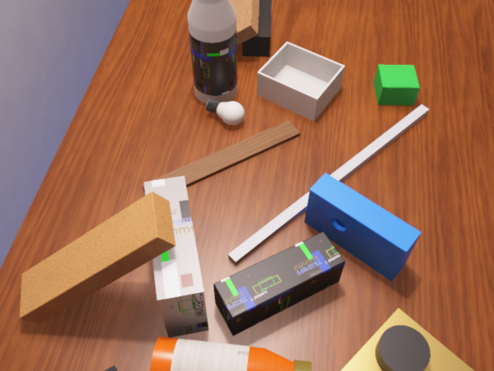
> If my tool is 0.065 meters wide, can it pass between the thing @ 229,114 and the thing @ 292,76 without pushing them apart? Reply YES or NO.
NO.
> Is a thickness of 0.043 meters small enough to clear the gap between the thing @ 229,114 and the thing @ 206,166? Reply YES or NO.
NO.
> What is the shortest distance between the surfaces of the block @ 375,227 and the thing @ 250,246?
Approx. 0.005 meters.
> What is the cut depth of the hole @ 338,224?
Approx. 0.004 meters.
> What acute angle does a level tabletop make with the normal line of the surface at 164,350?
Approx. 76 deg.
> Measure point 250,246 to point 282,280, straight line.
Approx. 0.063 meters.
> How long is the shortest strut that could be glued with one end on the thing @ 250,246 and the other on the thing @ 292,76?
Approx. 0.067 meters.
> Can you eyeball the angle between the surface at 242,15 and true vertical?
Approx. 55 deg.
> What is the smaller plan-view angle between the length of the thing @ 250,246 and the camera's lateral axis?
Approx. 42 deg.
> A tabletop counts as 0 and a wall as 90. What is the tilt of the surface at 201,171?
Approx. 1 deg.
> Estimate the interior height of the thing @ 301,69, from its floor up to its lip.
Approx. 0.032 meters.
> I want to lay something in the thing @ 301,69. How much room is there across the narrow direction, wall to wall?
Approx. 0.060 meters.
